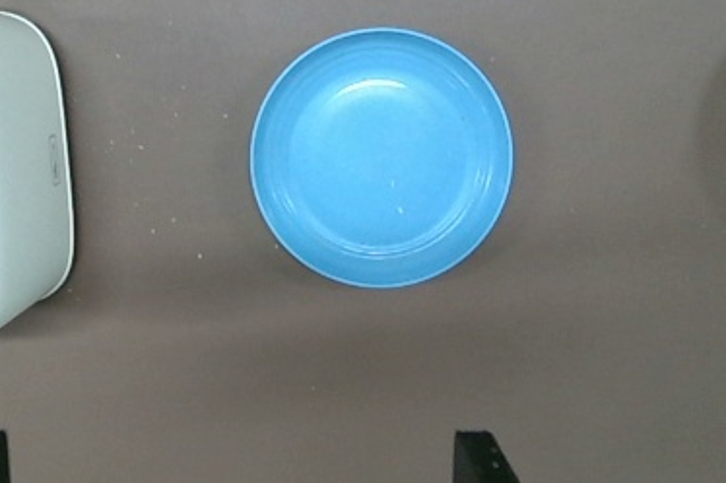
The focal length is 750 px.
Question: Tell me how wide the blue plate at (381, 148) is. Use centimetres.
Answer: Somewhere near 19.7cm.

